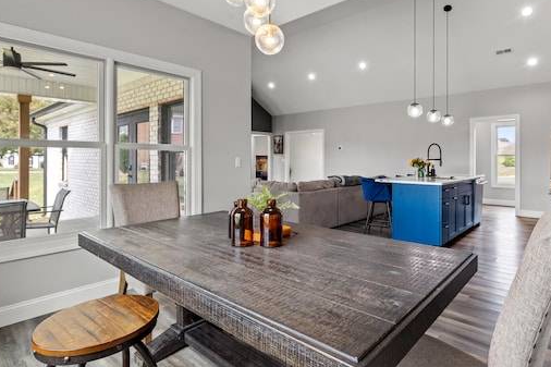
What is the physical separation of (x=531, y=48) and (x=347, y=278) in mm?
6917

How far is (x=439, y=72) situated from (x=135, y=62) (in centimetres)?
637

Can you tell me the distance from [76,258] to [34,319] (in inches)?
18.7

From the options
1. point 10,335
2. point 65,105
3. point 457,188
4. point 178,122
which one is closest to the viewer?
point 10,335

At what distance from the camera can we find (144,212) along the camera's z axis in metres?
2.34

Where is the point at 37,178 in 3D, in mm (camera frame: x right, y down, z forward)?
(-1846, -52, 2651)

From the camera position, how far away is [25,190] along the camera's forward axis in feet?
8.55

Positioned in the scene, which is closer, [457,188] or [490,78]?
[457,188]

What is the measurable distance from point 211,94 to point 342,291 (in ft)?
9.93

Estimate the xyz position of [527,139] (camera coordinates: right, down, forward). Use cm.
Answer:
(527, -91, 634)

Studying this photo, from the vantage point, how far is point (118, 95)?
2987 millimetres

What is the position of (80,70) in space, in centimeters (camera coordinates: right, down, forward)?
(-165, -97, 281)

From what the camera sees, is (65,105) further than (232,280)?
Yes

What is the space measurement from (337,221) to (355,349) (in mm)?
4853

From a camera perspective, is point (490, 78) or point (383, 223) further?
point (490, 78)

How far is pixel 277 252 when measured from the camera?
4.65 feet

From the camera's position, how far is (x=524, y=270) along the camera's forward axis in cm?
77

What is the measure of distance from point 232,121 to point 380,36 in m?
4.47

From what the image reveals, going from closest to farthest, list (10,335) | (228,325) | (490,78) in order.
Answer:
(228,325) < (10,335) < (490,78)

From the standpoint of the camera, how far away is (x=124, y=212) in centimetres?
224

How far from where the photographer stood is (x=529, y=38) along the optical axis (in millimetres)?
5375

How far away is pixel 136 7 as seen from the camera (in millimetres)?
2973

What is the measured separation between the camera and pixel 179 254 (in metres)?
1.41
